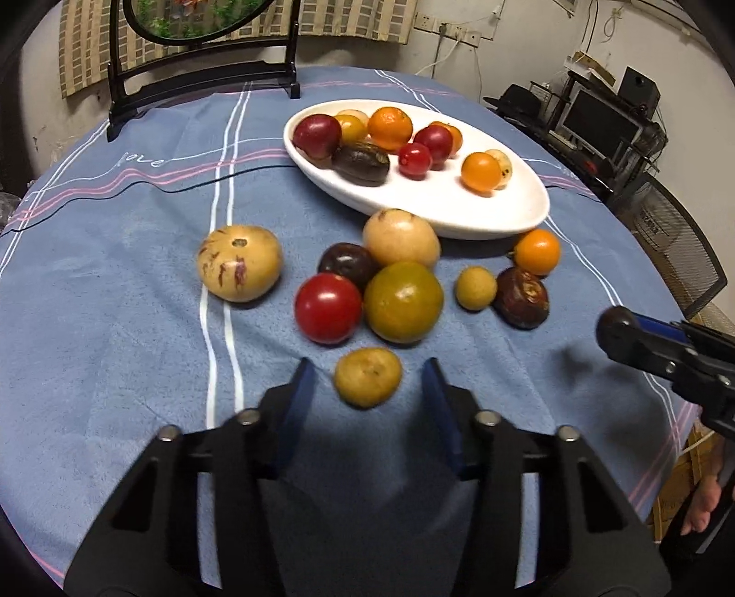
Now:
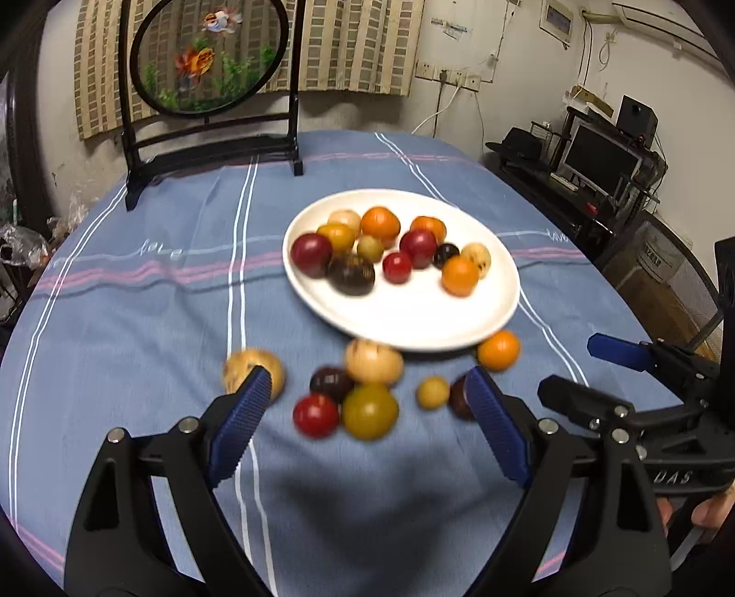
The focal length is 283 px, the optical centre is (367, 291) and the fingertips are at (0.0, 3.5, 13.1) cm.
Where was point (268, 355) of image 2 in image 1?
[263, 231]
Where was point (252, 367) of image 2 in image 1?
[238, 242]
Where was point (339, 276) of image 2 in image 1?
[349, 161]
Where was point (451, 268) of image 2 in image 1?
[475, 164]
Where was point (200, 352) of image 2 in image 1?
[172, 242]
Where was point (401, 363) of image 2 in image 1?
[437, 243]
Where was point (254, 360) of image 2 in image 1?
[243, 237]
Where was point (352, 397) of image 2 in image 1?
[380, 279]
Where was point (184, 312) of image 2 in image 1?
[160, 208]
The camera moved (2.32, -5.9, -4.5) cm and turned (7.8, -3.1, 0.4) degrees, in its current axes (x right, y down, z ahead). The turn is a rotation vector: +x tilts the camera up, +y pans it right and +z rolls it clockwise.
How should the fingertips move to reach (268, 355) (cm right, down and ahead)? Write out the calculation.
In image 1: (263, 231)
Lens distortion: too large to triangulate
Depth: about 19.3 cm
Right of the camera: about -7.1 cm
Down from the camera: about 4.7 cm
From the fingertips = (right, down, depth) - fingertips = (-7.1, 4.7, 19.3) - (0.0, 3.5, 13.1) = (-7.1, 1.2, 6.2) cm
Would the fingertips close on that exact spot? no
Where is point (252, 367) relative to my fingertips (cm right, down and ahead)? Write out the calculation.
In image 1: (238, 242)
Lens distortion: too large to triangulate
Depth: about 18.0 cm
Right of the camera: about -8.0 cm
Down from the camera: about 5.3 cm
From the fingertips = (right, down, depth) - fingertips = (-8.0, 5.3, 18.0) - (0.0, 3.5, 13.1) = (-8.0, 1.8, 4.9) cm
Would the fingertips close on that exact spot? no
